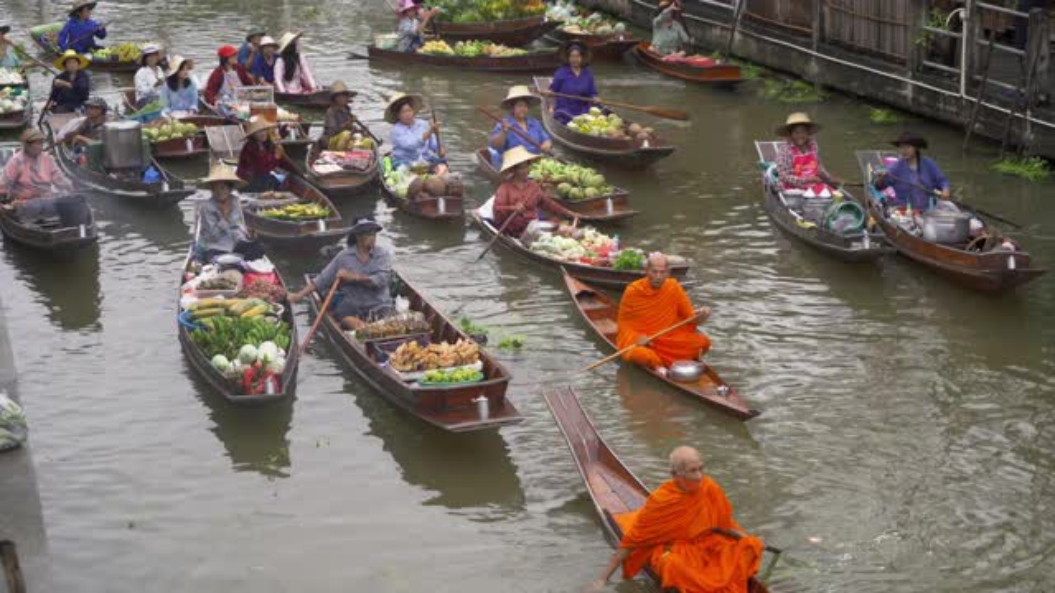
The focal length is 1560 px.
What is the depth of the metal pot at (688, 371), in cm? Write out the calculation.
Opposite edges: (666, 370), (704, 370)
Physical span ≈ 30.7 cm
Span in pixels = 704 - 666 = 38 px
Distance from the camera = focal length * physical span / span in pixels = 1560 * 30.7 / 38 = 1260.3 cm
